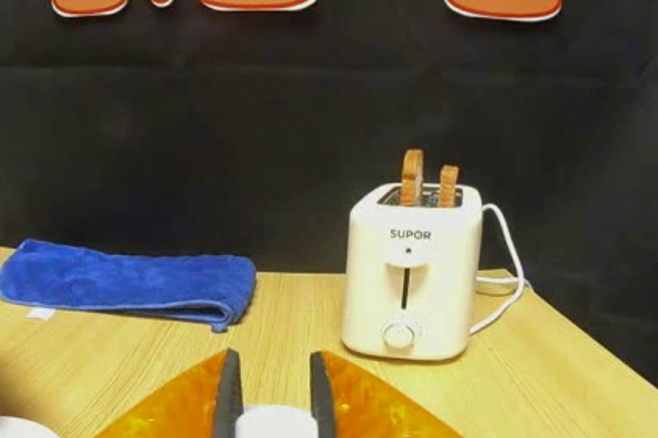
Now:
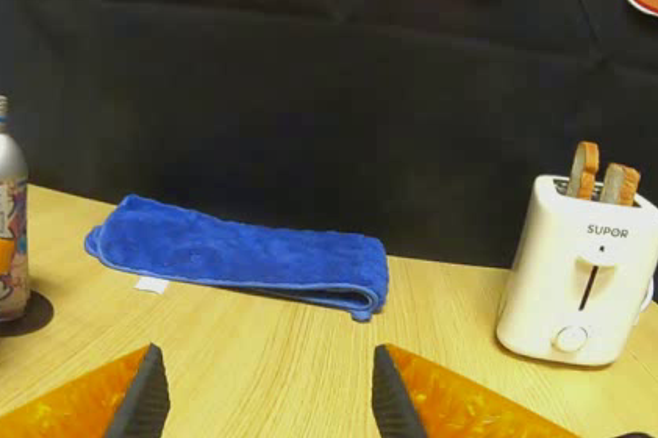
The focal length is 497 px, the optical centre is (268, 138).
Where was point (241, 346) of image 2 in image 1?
[104, 358]
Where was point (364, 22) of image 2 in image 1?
[198, 64]
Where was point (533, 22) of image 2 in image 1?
[358, 42]
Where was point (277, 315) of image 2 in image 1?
[143, 331]
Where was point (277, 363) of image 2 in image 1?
[132, 370]
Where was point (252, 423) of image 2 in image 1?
[96, 420]
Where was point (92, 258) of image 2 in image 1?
out of view
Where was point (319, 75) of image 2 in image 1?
[166, 116]
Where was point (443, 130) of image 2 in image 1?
[284, 153]
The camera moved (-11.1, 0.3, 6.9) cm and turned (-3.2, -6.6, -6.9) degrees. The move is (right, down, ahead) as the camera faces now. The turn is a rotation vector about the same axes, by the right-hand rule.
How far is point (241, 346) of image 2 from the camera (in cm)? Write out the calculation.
In image 1: (104, 358)
Lens distortion: too large to triangulate
Depth ≈ 38.2 cm
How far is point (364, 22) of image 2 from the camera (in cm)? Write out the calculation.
In image 1: (198, 64)
Lens distortion: too large to triangulate
Depth ≈ 53.9 cm
